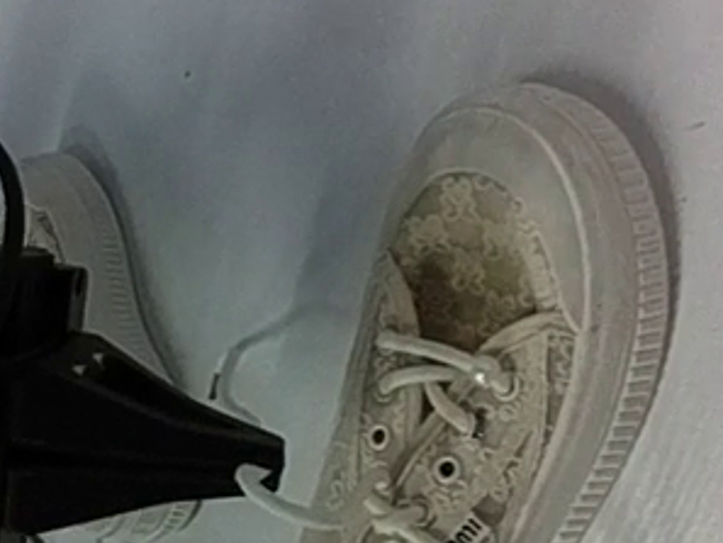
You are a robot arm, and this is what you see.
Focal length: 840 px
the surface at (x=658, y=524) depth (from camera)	26cm.
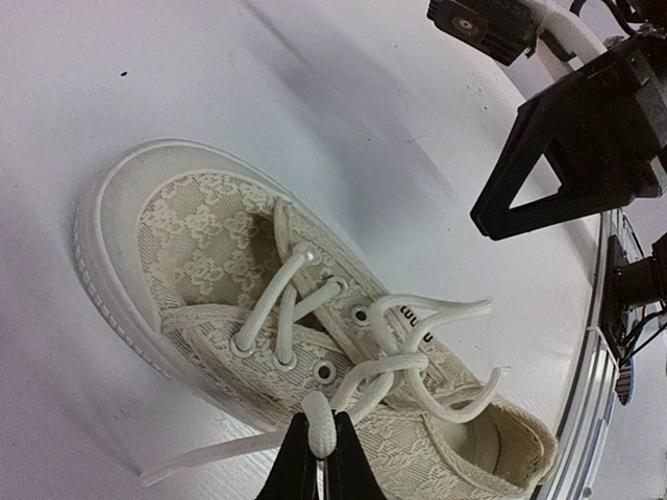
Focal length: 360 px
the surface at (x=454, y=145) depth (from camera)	30cm.
